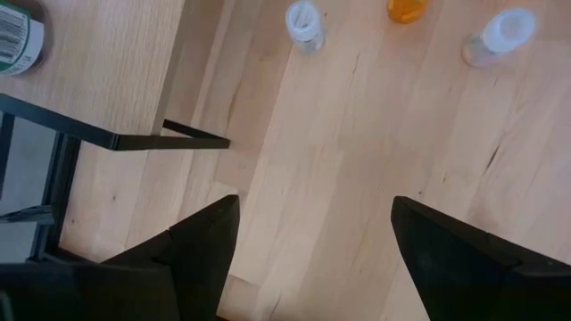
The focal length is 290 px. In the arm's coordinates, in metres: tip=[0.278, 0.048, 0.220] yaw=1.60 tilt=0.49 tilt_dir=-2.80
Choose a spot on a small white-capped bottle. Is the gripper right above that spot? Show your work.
Small white-capped bottle: at (302, 14)
Spot straight below the gripper: (329, 203)
Offset right in the picture ≈ -0.019 m
Offset up in the picture ≈ 0.174 m
Picture right, in the arm's axes = (cos(yaw), sin(yaw)) = (cos(1.60), sin(1.60)) = (-0.029, 1.000)
Picture up, in the arm's axes = (-sin(yaw), cos(yaw)) = (-1.000, -0.029)
Move = offset right × picture right + offset up × picture up = -0.019 × (-0.029, 1.000) + 0.174 × (-1.000, -0.029) = (-0.173, -0.024) m
New position = tip + move = (0.278, 0.048) + (-0.173, -0.024) = (0.105, 0.024) m
Distance to move = √((-0.173)² + (-0.024)²) = 0.175 m
Lined up (within 0.02 m)? 0.175 ≥ 0.02, so no
